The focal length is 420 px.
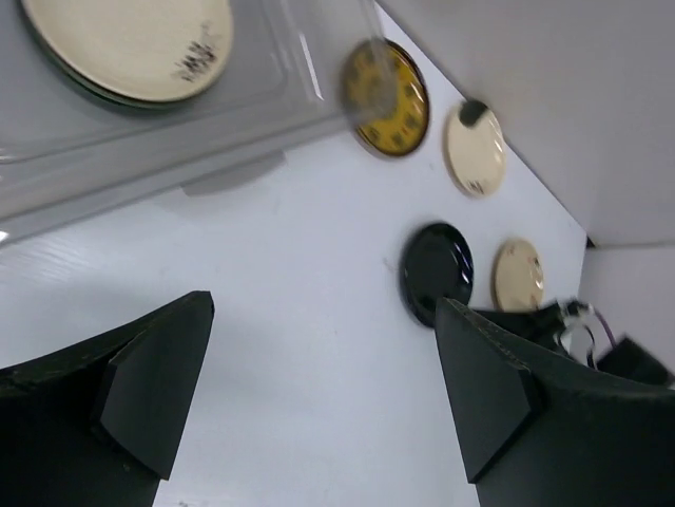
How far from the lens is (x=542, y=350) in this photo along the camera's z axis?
93 millimetres

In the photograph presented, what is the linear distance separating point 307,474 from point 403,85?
49.8 centimetres

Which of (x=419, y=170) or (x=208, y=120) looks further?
(x=419, y=170)

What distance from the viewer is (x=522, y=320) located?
0.56 metres

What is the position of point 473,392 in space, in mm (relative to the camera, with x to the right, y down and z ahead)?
(35, 35, 107)

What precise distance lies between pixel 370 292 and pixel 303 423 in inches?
6.77

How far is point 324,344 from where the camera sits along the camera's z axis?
472 millimetres

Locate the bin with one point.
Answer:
(211, 137)

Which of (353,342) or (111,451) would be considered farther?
(353,342)

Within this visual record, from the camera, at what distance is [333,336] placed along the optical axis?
0.48 meters

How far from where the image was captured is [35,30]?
0.31 metres

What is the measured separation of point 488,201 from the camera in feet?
2.24

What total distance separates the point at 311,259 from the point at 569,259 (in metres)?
0.65

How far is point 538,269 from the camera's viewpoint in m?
0.75

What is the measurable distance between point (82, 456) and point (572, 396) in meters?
0.09

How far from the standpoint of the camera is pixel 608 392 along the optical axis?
0.208 ft

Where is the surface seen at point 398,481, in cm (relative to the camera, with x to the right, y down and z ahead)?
(7.9, 29.2, 53.8)
